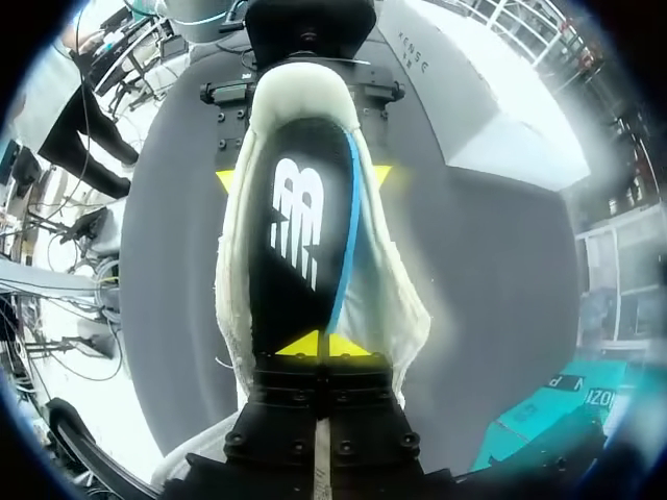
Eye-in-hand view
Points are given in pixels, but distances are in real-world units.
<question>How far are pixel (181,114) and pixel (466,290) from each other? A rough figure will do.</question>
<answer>Close to 0.39 metres.</answer>
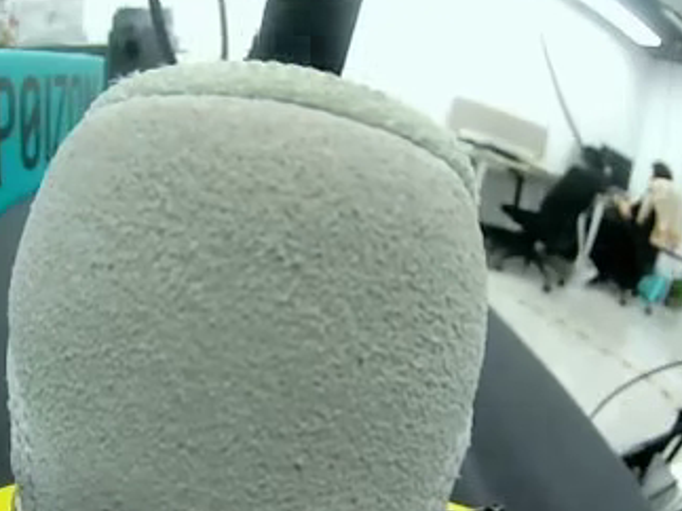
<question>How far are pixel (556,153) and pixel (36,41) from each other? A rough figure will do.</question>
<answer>Close to 4.17 metres.</answer>
